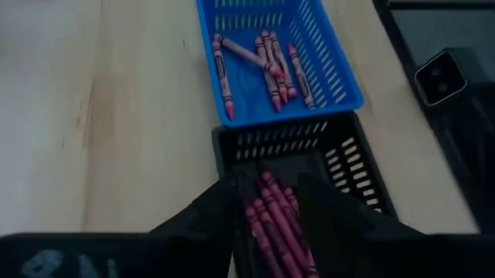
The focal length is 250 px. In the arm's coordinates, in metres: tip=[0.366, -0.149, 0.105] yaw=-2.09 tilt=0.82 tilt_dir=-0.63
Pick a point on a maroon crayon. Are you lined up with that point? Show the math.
Maroon crayon: at (257, 228)
Spot straight below the gripper: (248, 222)
Offset right in the image ≈ 0.007 m
Offset up in the image ≈ -0.004 m
Image right, in the arm's axes = (cos(yaw), sin(yaw)) = (cos(-2.09), sin(-2.09)) = (-0.496, -0.868)
Image up, in the arm's axes = (-sin(yaw), cos(yaw)) = (0.868, -0.496)
Move = offset right × image right + offset up × image up = 0.007 × (-0.496, -0.868) + (-0.004) × (0.868, -0.496) = (-0.007, -0.004) m
Goal = tip + move = (0.366, -0.149) + (-0.007, -0.004) = (0.359, -0.153) m
Distance to move = √((-0.007)² + (-0.004)²) = 0.008 m
Lined up (within 0.02 m)? 0.008 < 0.02, so yes
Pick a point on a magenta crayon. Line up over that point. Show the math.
Magenta crayon: at (260, 46)
Spot straight below the gripper: (248, 222)
Offset right in the image ≈ 0.011 m
Offset up in the image ≈ 0.178 m
Image right, in the arm's axes = (cos(yaw), sin(yaw)) = (cos(-2.09), sin(-2.09)) = (-0.496, -0.868)
Image up, in the arm's axes = (-sin(yaw), cos(yaw)) = (0.868, -0.496)
Move = offset right × image right + offset up × image up = 0.011 × (-0.496, -0.868) + 0.178 × (0.868, -0.496) = (0.149, -0.098) m
Goal = tip + move = (0.366, -0.149) + (0.149, -0.098) = (0.515, -0.247) m
Distance to move = √(0.149² + (-0.098)²) = 0.178 m
Lined up before the move (within 0.02 m)? 0.178 ≥ 0.02, so no
